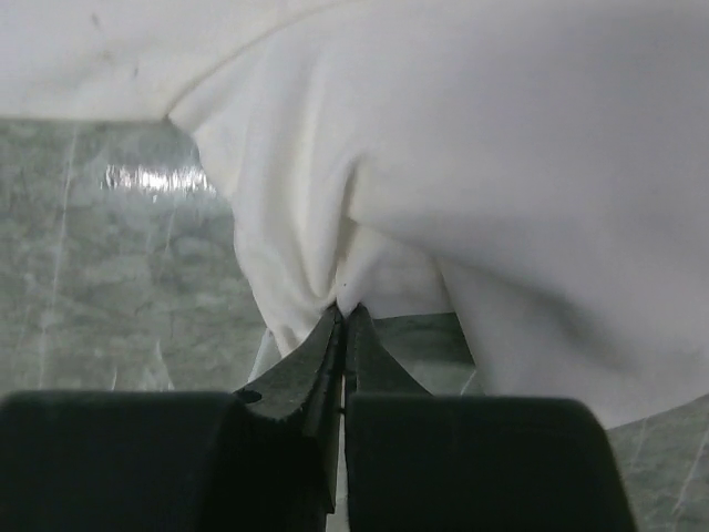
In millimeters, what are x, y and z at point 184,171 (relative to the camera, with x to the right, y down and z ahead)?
(-55, -29, 134)

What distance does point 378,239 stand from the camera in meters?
0.135

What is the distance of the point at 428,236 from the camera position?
128 millimetres

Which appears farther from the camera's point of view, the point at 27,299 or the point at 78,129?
the point at 27,299

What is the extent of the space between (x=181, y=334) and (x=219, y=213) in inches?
2.10

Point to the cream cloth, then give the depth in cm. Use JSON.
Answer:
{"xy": [497, 144], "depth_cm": 11.8}

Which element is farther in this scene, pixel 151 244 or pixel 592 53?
pixel 151 244

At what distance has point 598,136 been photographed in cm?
11.8

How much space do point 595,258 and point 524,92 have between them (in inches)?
2.08

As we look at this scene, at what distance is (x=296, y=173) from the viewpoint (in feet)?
0.411

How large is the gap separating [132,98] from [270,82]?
0.136 ft

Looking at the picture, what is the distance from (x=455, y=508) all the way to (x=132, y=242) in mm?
147

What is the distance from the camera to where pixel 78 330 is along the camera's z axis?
0.167 meters

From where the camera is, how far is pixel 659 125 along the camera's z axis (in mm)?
116

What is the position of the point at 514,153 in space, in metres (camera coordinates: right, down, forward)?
(0.042, -0.030, 0.119)

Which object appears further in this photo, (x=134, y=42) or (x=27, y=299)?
(x=27, y=299)

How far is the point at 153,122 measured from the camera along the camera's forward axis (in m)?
0.128

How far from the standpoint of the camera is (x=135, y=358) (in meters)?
0.170
